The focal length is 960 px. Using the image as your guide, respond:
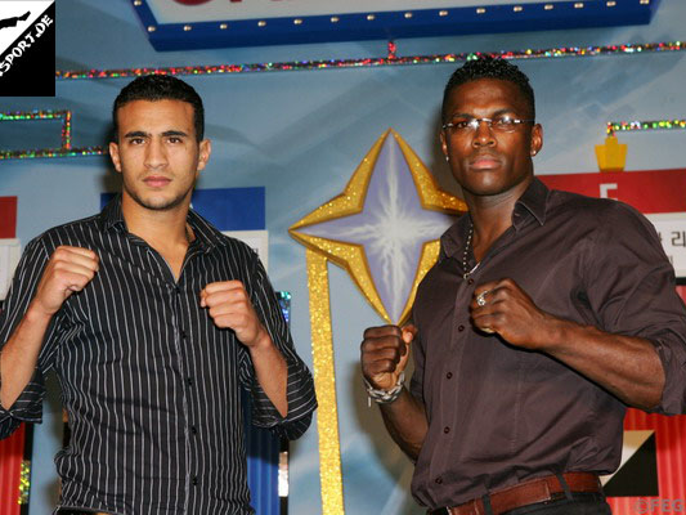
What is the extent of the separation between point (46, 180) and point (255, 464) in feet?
4.28

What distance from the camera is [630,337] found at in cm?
170

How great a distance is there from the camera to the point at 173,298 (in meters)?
2.16

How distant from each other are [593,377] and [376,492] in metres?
1.62

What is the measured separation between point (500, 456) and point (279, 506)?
155 centimetres

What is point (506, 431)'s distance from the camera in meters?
1.81

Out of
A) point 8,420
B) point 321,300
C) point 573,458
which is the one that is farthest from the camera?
point 321,300

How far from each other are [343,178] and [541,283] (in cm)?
162

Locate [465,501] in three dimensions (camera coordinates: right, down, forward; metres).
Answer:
(0.23, 0.46, 1.82)

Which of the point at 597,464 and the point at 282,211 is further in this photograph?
the point at 282,211

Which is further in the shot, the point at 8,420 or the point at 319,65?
the point at 319,65

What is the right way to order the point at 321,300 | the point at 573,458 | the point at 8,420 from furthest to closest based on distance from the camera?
the point at 321,300, the point at 8,420, the point at 573,458

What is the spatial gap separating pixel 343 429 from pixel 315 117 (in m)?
1.12

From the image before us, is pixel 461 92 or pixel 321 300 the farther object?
pixel 321 300

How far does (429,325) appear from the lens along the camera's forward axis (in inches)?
83.0

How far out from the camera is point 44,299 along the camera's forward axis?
76.3 inches

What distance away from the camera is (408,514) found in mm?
3140

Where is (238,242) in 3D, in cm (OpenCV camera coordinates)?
(-26, -4, 244)

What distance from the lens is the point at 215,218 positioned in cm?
344

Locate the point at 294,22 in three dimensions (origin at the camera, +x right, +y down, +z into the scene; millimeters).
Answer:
(-175, -840, 3438)

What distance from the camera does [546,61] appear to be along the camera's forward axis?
3403 mm

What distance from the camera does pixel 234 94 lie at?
3.53 metres

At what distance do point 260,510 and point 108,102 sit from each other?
1.58 metres
